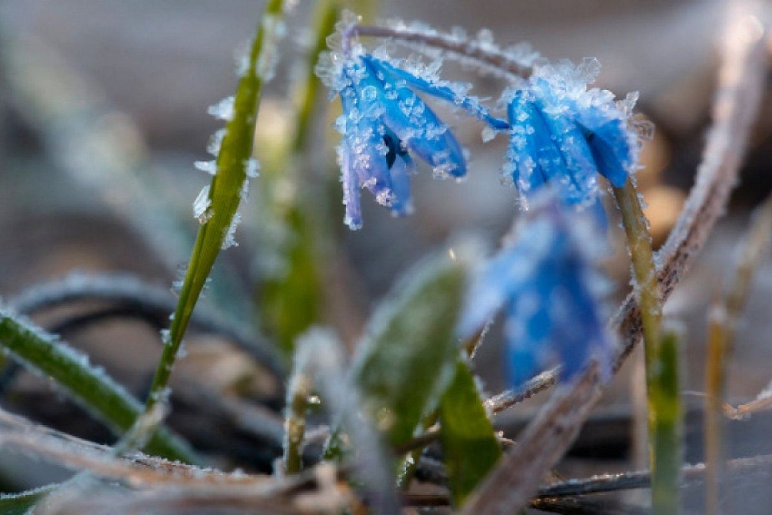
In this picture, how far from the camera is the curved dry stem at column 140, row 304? Depth: 0.121 m.
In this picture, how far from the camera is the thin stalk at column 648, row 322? Depth: 0.082 m.
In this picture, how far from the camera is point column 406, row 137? Depth: 0.085 m.
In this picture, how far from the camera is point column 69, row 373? Depth: 0.096 m.
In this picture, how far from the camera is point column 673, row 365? Depth: 0.072 m.
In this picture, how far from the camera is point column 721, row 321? Depth: 0.082 m.
